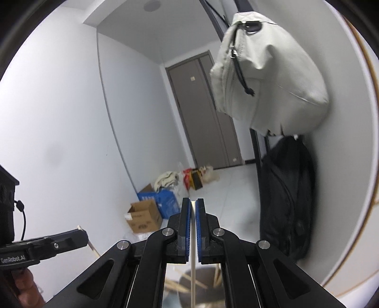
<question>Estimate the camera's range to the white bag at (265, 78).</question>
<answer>7.2 in.</answer>
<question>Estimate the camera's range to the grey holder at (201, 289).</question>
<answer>8.1 in.</answer>
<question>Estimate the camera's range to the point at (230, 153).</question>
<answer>94.0 in.</answer>
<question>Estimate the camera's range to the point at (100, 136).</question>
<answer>41.6 in.</answer>
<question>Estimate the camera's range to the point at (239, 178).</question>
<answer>74.6 in.</answer>
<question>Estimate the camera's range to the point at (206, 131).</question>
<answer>94.2 in.</answer>
